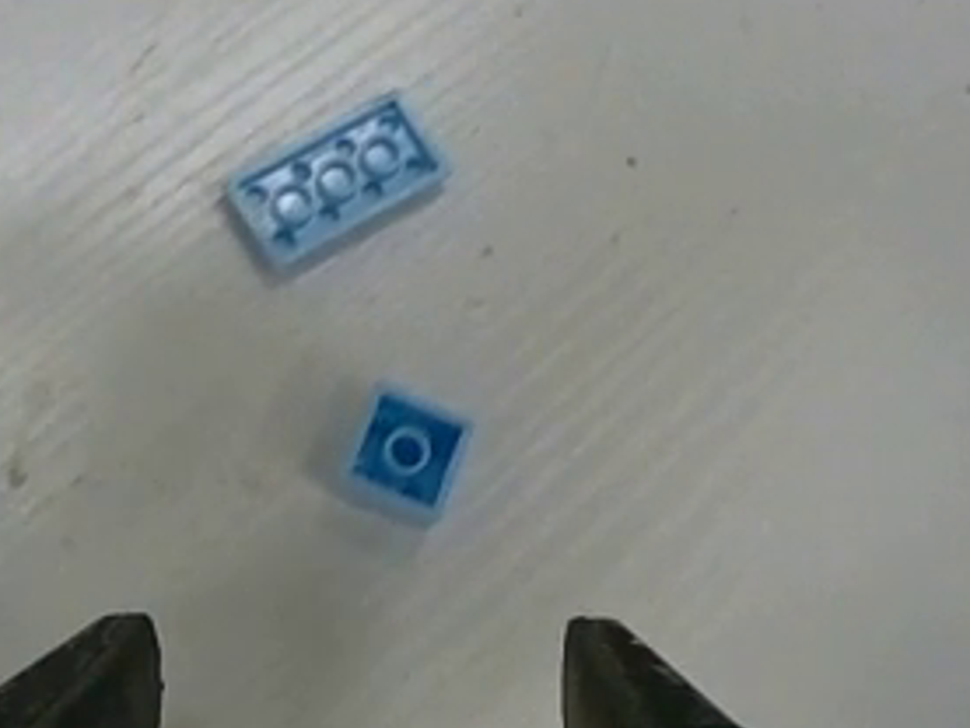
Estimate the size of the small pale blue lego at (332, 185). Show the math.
Actual size ≈ 3.2 cm
Endpoints: (248, 233), (425, 133)
Apparent size = sqrt((425 - 248)^2 + (233 - 133)^2) = 203 px
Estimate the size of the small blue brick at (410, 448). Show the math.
Actual size ≈ 1.7 cm
Endpoints: (384, 510), (429, 404)
Apparent size = sqrt((429 - 384)^2 + (510 - 404)^2) = 115 px
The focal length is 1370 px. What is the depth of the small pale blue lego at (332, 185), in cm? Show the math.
Distance = focal length * actual size / apparent size = 1370 * 3.2 / 203 = 21.6 cm
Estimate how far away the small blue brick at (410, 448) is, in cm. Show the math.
Distance = focal length * actual size / apparent size = 1370 * 1.7 / 115 = 20.3 cm
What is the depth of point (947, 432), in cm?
22.5
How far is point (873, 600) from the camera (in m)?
0.218
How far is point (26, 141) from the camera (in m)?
0.203
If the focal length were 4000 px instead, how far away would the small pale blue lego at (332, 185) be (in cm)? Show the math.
Distance = focal length * actual size / apparent size = 4000 * 3.2 / 203 = 63.1 cm
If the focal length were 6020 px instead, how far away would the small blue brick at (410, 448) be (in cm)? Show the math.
Distance = focal length * actual size / apparent size = 6020 * 1.7 / 115 = 89.0 cm
